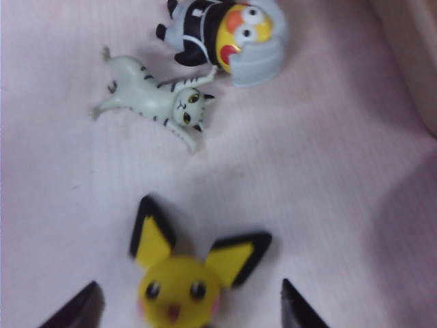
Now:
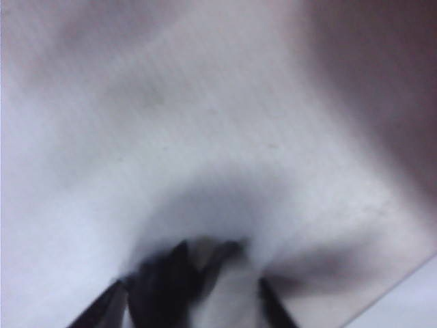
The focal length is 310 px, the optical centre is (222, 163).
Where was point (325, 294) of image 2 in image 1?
out of view
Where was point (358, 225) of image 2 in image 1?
out of view
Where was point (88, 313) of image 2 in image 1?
on the gripper
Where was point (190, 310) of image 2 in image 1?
out of view
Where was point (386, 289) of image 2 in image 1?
out of view
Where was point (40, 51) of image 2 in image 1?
[224, 214]
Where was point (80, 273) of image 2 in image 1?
out of view
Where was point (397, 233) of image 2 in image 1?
out of view
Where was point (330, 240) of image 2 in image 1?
out of view
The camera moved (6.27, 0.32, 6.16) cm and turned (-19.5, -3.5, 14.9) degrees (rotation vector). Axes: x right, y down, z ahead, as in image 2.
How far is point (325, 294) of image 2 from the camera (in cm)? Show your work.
In image 1: out of view, so can't triangulate
Estimated depth ≈ 10.0 cm
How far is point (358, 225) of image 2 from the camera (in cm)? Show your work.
In image 1: out of view, so can't triangulate
Estimated depth ≈ 9.5 cm
